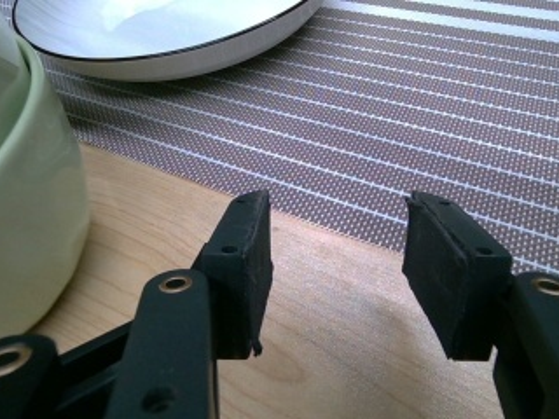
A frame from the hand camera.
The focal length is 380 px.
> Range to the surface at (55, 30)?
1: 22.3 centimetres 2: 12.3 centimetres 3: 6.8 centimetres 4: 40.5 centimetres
1
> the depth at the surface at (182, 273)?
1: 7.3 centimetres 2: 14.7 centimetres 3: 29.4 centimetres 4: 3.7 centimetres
1
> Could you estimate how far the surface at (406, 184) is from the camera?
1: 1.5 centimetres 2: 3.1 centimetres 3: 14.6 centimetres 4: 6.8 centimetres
3
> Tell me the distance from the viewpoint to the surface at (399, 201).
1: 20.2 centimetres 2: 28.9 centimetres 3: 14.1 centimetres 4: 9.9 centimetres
3
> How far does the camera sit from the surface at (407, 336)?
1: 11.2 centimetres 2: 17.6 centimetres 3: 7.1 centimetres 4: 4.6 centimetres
1
